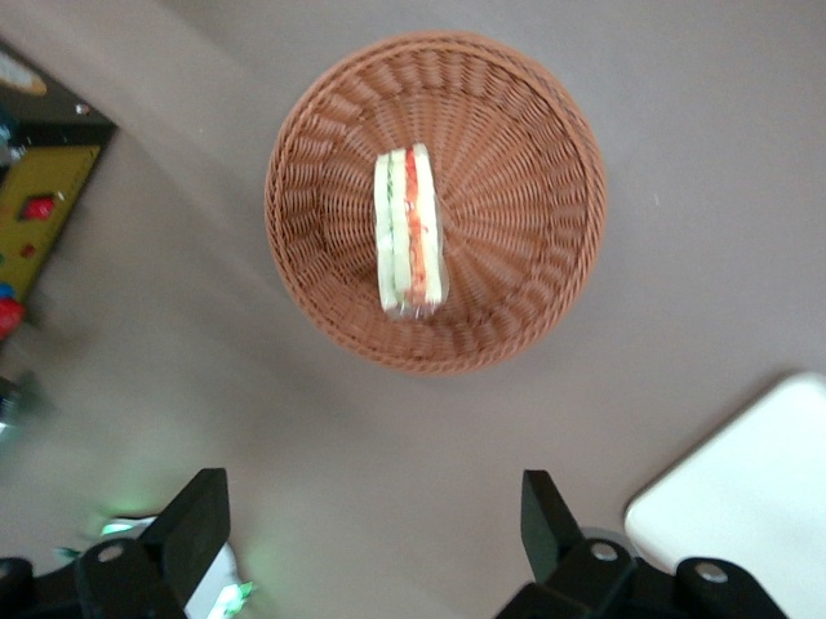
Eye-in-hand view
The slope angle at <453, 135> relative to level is 6 degrees.
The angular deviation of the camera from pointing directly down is 19 degrees.
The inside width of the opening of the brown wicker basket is 275 mm.
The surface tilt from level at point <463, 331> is 46 degrees.
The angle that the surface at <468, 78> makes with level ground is 60 degrees.
